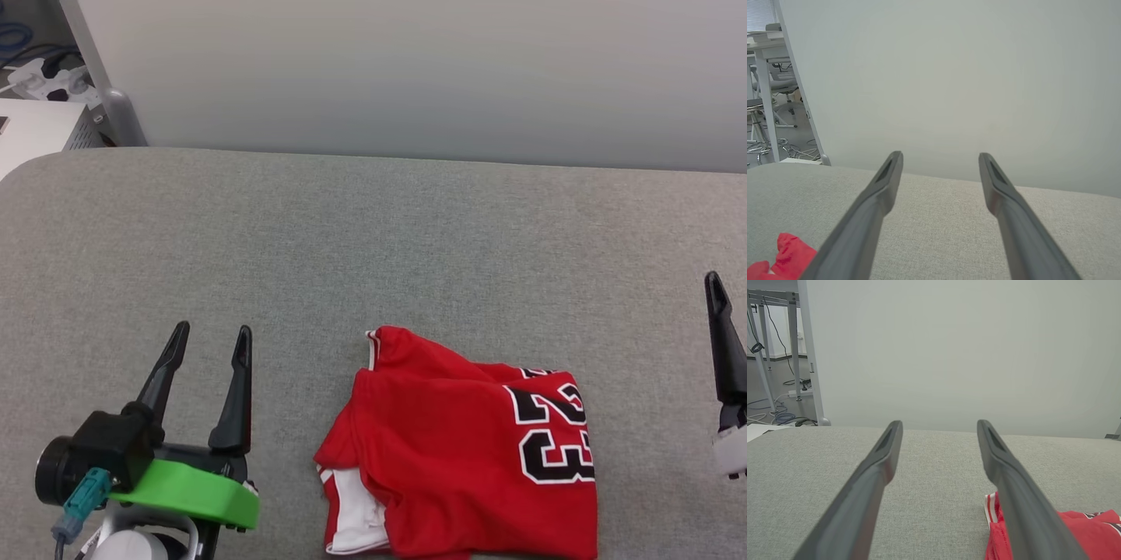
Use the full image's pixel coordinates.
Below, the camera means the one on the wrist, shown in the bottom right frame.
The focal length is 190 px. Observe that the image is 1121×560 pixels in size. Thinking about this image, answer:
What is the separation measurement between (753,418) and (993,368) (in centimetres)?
148.4

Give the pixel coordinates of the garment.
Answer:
[1076, 533]

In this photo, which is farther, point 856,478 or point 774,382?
point 774,382

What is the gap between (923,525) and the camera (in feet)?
0.828

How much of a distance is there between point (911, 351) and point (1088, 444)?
1.957 ft

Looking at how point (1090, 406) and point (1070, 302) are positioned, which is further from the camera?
point (1090, 406)

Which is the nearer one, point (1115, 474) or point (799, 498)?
point (799, 498)

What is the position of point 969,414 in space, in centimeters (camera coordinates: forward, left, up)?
(73.3, -13.7, 2.0)

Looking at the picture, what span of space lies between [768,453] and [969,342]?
0.600m

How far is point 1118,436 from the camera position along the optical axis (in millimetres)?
776

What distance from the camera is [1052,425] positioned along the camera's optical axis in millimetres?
752

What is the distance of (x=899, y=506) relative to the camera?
10.81 inches

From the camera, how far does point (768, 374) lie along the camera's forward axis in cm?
203.1

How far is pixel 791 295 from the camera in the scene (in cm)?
109.5

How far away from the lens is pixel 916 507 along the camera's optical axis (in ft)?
0.901

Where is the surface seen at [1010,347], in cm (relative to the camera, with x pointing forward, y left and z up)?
(61.8, -25.1, 24.0)

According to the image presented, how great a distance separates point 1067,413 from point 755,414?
1789 mm

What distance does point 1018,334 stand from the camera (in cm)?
60.0
